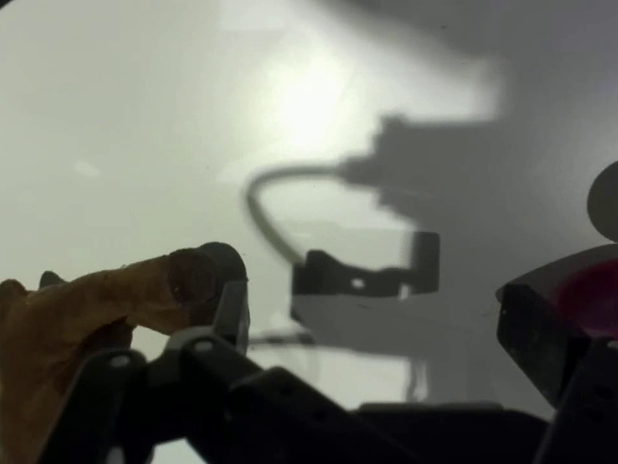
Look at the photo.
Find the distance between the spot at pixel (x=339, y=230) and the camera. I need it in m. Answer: 0.232 m.
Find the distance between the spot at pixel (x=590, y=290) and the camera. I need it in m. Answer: 0.193 m.
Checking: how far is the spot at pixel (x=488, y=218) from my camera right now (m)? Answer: 0.220 m.
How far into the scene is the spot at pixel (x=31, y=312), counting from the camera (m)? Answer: 0.211 m.
